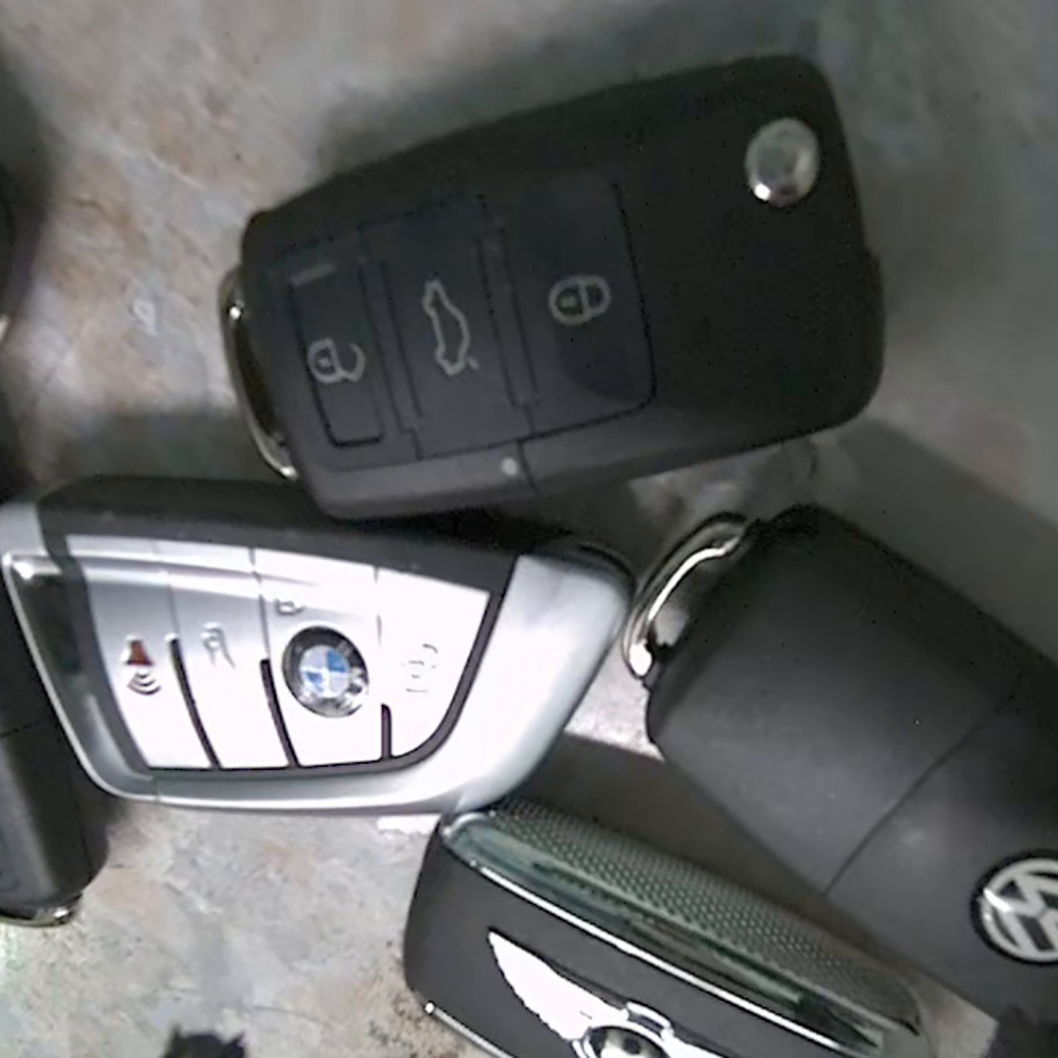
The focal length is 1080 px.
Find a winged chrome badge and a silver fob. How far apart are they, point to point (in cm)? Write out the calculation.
Winged chrome badge: pixel (624, 1039), depth: about 13.0 cm
Silver fob: pixel (283, 661), depth: about 12.4 cm
Gap across the image: about 5.8 cm
Depth gap = 13.0 - 12.4 = 0.6 cm
Total distance = sqrt(gap across the image^2 + depth gap^2) = sqrt(5.8^2 + 0.6^2) = 5.8 cm
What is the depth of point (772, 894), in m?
0.136
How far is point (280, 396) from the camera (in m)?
0.115
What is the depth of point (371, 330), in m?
0.109
